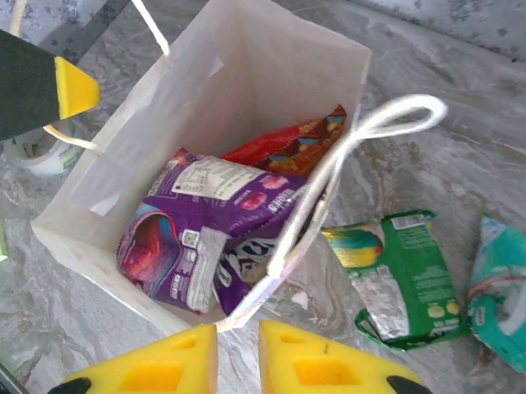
### When the red foil packet at (293, 140) and the purple foil packet at (206, 227) are slid together sideways, which edge of the purple foil packet at (206, 227) makes contact, left or right?
right

### Suppose the red foil packet at (293, 140) was the goal and the gripper had been traveling to the right as the camera sees it. Has it stopped short or overshot?
stopped short

